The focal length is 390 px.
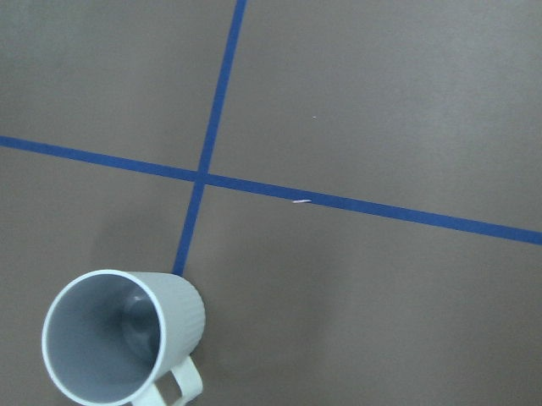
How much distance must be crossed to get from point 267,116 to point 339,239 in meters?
0.128

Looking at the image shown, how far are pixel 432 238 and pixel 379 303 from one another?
0.068m

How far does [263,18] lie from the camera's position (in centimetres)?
37.1

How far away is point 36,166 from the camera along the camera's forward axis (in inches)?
14.81

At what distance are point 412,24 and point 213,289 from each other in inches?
11.61

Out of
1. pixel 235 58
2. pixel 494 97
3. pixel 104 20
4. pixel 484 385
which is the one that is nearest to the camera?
pixel 484 385

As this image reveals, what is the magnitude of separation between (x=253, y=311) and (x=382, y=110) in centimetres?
20.6

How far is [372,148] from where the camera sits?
1.110 feet

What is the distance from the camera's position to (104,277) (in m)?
0.269

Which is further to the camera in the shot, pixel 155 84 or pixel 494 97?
pixel 155 84

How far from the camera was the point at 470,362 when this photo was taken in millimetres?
302

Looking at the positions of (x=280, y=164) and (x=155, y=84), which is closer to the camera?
(x=280, y=164)

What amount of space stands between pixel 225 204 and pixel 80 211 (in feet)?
0.453

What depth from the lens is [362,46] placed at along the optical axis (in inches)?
13.95

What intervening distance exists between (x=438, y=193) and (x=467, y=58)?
4.85 inches

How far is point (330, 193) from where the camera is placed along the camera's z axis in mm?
336

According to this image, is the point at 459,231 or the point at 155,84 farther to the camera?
the point at 155,84

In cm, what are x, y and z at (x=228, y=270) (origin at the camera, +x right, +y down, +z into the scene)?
(-3.8, 5.9, 33.7)

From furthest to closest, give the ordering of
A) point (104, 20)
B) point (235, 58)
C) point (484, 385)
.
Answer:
point (104, 20) > point (235, 58) > point (484, 385)

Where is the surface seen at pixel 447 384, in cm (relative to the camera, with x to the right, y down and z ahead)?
(13.5, 14.1, 30.1)

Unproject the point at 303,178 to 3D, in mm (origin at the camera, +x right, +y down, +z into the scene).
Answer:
(27, -21, 342)

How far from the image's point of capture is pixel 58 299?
0.250 m

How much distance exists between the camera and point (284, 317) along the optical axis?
12.77 inches
